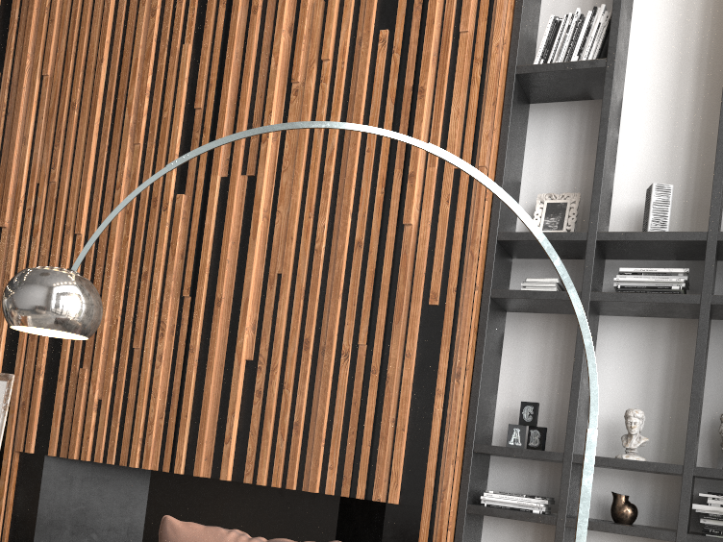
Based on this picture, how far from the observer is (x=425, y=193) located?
416 centimetres

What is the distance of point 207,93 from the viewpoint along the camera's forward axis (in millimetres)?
4863

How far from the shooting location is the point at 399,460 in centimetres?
387

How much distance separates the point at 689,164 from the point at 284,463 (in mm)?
2440

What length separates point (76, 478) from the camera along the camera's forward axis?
4797 millimetres

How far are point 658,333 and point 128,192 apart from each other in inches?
117

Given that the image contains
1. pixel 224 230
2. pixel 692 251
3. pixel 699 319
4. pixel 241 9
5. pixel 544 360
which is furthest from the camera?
pixel 241 9

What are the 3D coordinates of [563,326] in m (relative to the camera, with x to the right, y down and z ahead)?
(1.01, 0.28, 4.24)

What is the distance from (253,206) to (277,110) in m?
0.51

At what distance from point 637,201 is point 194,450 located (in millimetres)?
2569

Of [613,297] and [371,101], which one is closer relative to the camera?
[613,297]

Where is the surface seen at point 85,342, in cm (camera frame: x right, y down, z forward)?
(-158, 41, 481)

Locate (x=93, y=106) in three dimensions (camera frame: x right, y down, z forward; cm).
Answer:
(-156, -94, 513)

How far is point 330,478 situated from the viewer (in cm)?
400

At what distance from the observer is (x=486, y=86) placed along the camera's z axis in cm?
419

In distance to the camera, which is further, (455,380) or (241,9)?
(241,9)

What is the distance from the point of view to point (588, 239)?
3.97 metres

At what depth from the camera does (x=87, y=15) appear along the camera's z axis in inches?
210

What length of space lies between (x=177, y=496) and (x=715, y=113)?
3.51 meters

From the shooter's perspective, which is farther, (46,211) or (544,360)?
(46,211)

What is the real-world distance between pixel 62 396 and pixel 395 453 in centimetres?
208

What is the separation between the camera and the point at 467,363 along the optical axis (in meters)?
3.98

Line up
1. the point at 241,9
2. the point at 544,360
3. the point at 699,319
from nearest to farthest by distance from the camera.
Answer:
the point at 699,319 < the point at 544,360 < the point at 241,9
